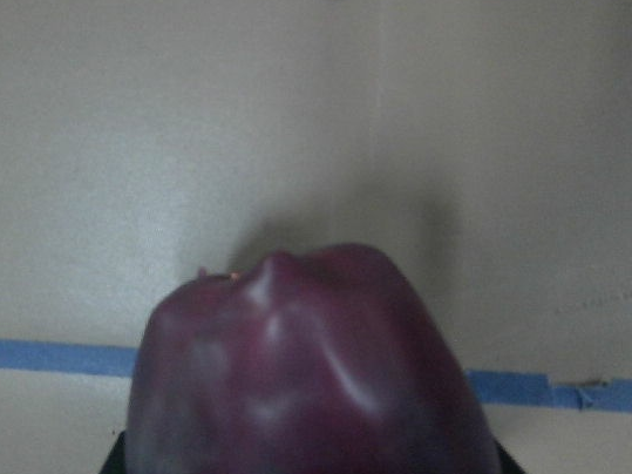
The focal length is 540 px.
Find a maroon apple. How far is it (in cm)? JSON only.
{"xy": [301, 399], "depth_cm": 11.2}
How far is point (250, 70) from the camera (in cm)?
13.6
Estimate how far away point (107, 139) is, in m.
0.145
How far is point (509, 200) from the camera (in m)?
0.135
